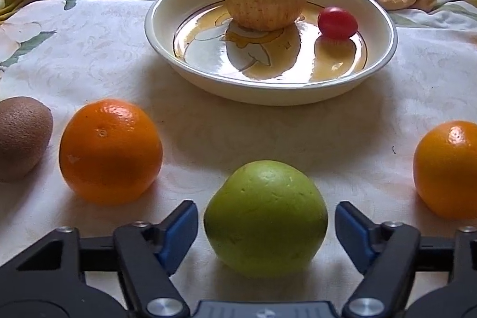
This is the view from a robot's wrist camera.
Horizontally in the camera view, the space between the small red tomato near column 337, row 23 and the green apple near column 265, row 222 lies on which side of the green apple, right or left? right
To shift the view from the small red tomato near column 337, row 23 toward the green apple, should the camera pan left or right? left
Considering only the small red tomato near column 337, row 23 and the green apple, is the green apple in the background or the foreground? the foreground
